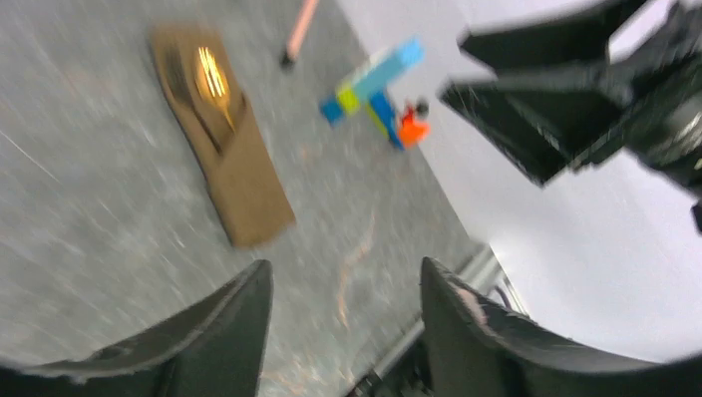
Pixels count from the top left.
Relative to the camera, the surface at (558, 218) sits at a depth of 69.6 cm.
Relative to the camera, the surface at (370, 222) sits at a depth of 59.2 cm.
Relative to the camera, the spoon seen at (211, 73) sits at a depth of 46.5 cm.
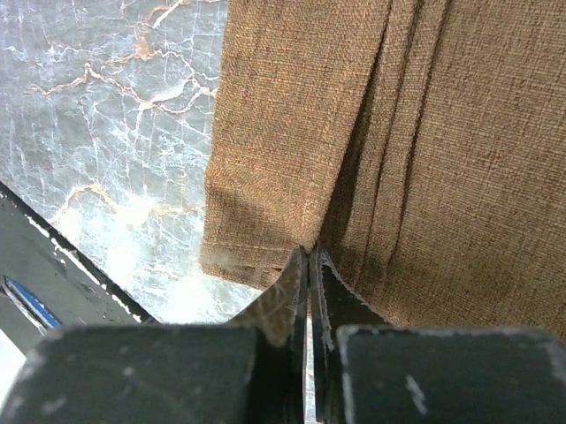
Relative to the camera, the napkin seen at (508, 159) sits at a depth of 10.4 cm.
Relative to the camera, the surface at (478, 234) sits at a depth of 11.2 cm.
Relative to the camera, the surface at (167, 54) sits at a depth of 18.4 cm.
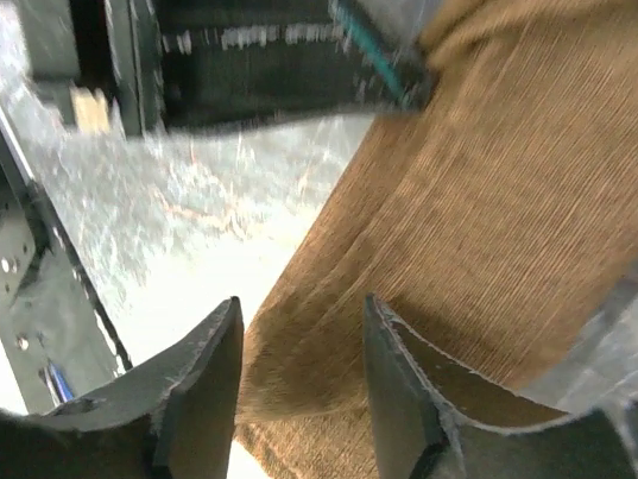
Relative to the camera, the napkin seen at (543, 166) sits at a depth of 13.6 cm.
Relative to the camera, the surface at (253, 254) sits at a depth of 22.0 cm.
Relative to the camera, the surface at (597, 163) sits at a depth of 12.9 cm.
